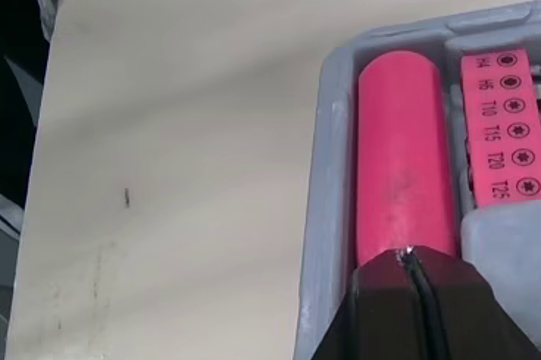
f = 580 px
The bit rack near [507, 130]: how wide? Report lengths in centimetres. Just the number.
1.6
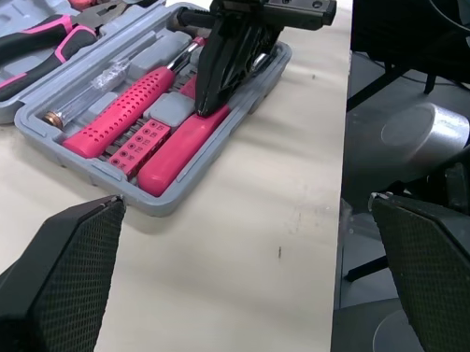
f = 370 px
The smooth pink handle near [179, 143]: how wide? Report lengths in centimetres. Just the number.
2.0
